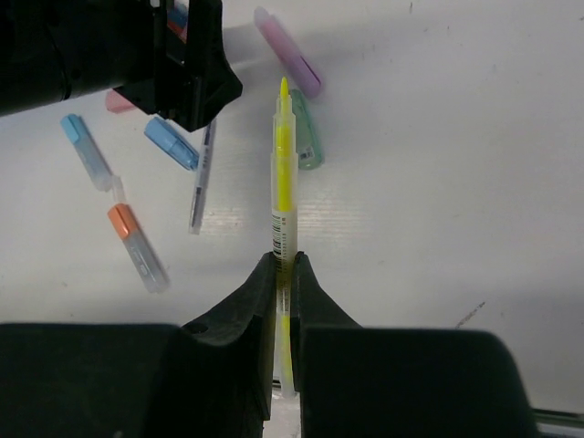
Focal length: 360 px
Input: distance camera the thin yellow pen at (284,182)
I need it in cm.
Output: 13.3 cm, roughly.
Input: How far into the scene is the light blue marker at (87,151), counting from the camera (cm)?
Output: Roughly 45.3 cm from the viewpoint.
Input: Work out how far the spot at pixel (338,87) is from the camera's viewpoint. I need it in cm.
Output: Its depth is about 36.5 cm.
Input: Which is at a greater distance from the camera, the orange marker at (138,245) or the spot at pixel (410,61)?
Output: I think the orange marker at (138,245).
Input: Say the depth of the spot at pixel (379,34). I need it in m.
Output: Roughly 0.356 m.
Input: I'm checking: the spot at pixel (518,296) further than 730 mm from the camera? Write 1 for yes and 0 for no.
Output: 0
